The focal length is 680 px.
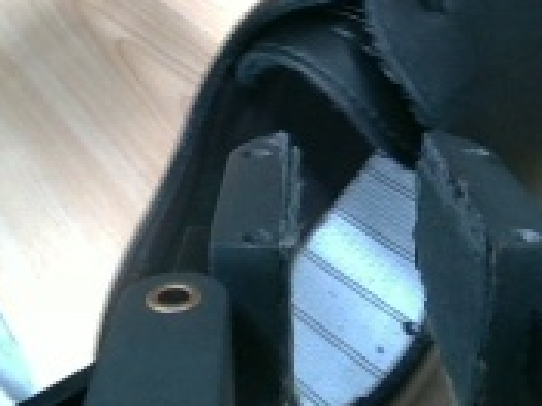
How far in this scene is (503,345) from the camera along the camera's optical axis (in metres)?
0.078

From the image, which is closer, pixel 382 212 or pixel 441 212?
pixel 441 212

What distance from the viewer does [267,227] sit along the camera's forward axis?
0.264 feet

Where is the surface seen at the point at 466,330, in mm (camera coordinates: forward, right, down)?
(83, 24, 16)

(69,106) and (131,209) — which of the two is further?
(69,106)

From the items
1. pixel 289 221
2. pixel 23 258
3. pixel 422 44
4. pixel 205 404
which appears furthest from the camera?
pixel 23 258

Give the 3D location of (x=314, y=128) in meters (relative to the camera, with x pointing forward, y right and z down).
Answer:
(0.170, 0.011, -0.019)

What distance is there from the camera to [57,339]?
0.950ft

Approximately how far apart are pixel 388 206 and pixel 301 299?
0.142 ft

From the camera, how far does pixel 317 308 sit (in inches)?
9.00

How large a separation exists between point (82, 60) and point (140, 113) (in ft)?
0.186

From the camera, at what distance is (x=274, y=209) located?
0.085m

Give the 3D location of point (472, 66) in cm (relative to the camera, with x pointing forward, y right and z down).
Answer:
(12.0, 3.7, -2.5)

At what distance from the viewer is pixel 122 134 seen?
0.304 m

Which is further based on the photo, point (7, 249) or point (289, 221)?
point (7, 249)

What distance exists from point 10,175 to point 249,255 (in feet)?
0.946

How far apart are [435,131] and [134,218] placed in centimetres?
19.6

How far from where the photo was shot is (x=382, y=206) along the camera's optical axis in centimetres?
22.6

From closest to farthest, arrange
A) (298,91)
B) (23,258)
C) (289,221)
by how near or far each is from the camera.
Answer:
(289,221)
(298,91)
(23,258)

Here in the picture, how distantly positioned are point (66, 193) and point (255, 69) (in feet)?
0.640

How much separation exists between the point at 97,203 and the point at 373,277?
136mm

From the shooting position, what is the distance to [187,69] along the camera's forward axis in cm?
29.4

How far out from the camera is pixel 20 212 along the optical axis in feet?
1.064
